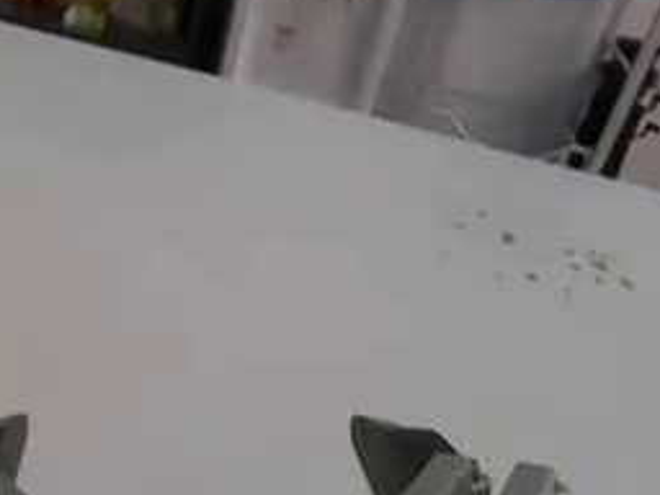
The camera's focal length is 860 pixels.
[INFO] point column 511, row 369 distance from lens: 44.5 cm
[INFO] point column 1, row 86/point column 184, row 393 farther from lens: point column 1, row 86
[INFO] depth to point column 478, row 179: 63.8 cm
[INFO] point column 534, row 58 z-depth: 192.7 cm
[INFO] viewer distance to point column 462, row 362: 43.7 cm
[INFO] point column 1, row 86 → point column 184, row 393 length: 32.0 cm
